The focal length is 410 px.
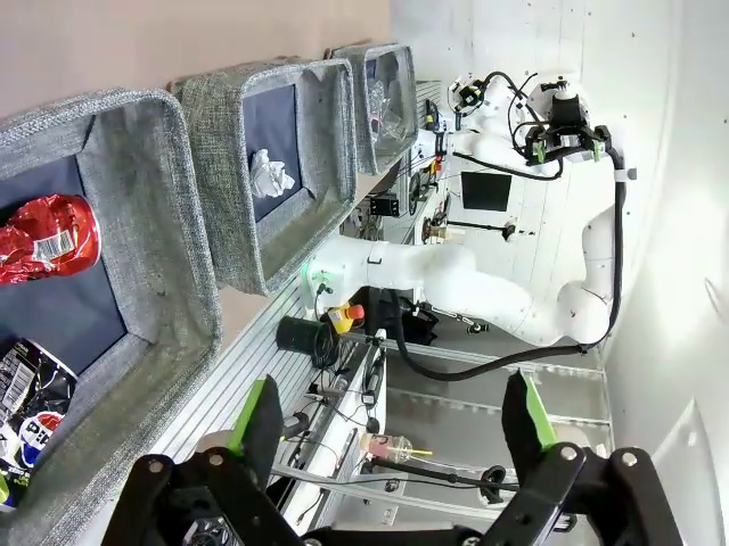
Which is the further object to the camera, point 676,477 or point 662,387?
point 662,387

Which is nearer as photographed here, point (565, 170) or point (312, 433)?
point (312, 433)

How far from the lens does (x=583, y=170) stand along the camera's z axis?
3.115 m

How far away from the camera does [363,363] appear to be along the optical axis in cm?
126.5

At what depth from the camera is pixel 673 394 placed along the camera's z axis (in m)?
2.345

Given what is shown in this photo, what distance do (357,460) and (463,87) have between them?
1612mm

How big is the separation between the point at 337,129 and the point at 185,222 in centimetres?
34.9

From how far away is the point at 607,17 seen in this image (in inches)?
93.51

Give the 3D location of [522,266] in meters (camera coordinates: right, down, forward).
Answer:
(1.475, -0.115, 3.793)

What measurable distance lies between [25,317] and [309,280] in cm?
77.9

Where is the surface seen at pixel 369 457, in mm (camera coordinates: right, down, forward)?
(3, 636, 1373)

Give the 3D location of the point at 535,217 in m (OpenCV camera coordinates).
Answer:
(1.499, -0.547, 3.482)

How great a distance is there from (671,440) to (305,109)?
3132 mm

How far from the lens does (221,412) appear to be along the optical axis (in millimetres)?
723

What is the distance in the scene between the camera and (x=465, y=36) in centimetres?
285.5

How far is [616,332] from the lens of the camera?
144.27 inches

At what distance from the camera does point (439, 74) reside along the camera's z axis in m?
3.086

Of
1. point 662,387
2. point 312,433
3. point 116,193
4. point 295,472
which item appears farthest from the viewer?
point 662,387

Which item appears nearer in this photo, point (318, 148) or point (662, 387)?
point (318, 148)

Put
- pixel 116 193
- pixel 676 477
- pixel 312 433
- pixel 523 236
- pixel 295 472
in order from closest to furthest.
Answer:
pixel 116 193 → pixel 295 472 → pixel 312 433 → pixel 676 477 → pixel 523 236

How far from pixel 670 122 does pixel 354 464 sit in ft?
11.301

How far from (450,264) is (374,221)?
4.166ft

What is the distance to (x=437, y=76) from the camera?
309.8cm
